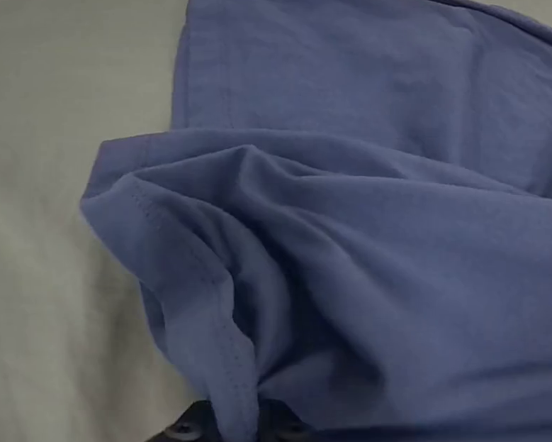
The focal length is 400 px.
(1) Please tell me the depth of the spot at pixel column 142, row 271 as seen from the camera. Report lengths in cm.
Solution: 12.5
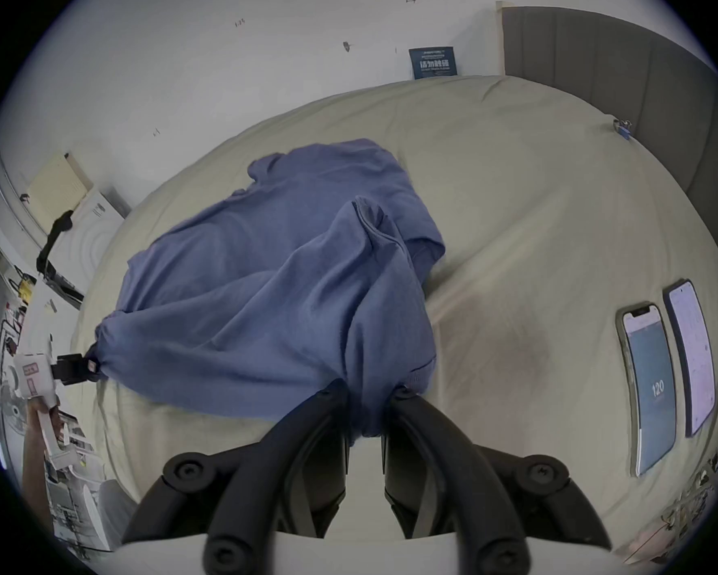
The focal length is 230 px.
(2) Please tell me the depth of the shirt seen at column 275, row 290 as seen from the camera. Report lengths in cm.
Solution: 17.7
